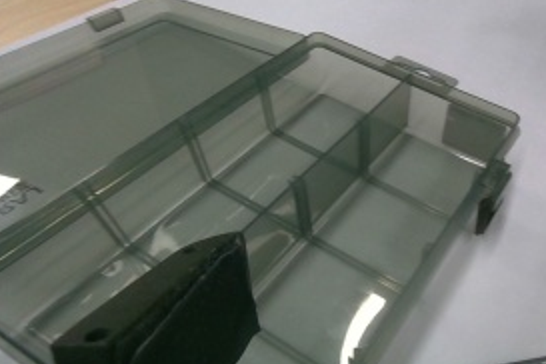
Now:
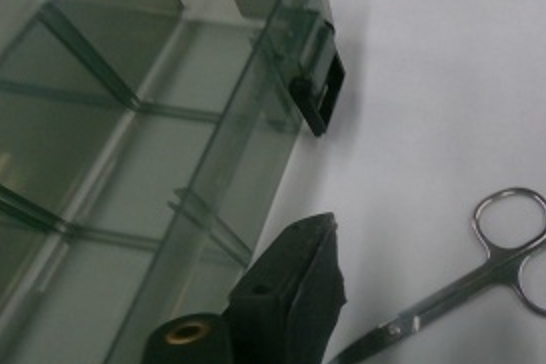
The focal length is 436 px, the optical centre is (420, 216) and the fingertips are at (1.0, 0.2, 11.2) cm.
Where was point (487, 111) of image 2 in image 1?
out of view
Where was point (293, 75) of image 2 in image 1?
[485, 196]
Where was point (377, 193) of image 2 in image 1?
[505, 282]
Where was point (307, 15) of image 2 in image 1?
[503, 165]
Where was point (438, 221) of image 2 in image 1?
[542, 314]
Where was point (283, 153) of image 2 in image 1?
[452, 238]
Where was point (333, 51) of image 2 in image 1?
[506, 188]
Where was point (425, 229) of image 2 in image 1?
[532, 315]
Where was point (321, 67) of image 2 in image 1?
[500, 196]
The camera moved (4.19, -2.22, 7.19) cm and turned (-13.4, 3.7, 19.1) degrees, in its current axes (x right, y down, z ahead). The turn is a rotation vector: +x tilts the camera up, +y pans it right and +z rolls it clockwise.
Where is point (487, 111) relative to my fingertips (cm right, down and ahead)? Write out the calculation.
Same point in image 1: out of view, so can't triangulate
Estimated depth ≈ 15.7 cm
Right of the camera = (x − centre x) × depth / focal length = (487 − 420) × 15.7 / 436 = 2.4 cm
Down from the camera = (y − centre y) × depth / focal length = (111 − 216) × 15.7 / 436 = -3.8 cm
Offset = (right, down, depth) − fingertips = (2.4, -3.8, 15.7) − (1.0, 0.2, 11.2) = (1.4, -4.0, 4.5) cm
Between the fingers? no
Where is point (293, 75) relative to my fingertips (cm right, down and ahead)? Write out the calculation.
Same point in image 1: (485, 196)
Lens distortion: small
With the camera's turn undone = (485, 196) rotated by (13.4, -3.7, -19.1) degrees = (431, 77)
Shift in x = 431 − 293 = 138 px
Pixels from centre = 431 − 420 = 11 px
Depth = (focal length × move right − pixels from centre × move ahead) / shift = (436 × 4.19 − 11 × 7.19) / 138 = (1826.84 − 79.09) / 138 = 1747.75 / 138 = 12.7 cm
Right of the camera = (x − centre x) × depth / focal length = (293 − 420) × 12.7 / 436 = -3.7 cm
Down from the camera = (y − centre y) × depth / focal length = (75 − 216) × 12.7 / 436 = -4.1 cm
Offset = (right, down, depth) − fingertips = (-3.7, -4.1, 12.7) − (1.0, 0.2, 11.2) = (-4.7, -4.3, 1.5) cm
Between the fingers? no
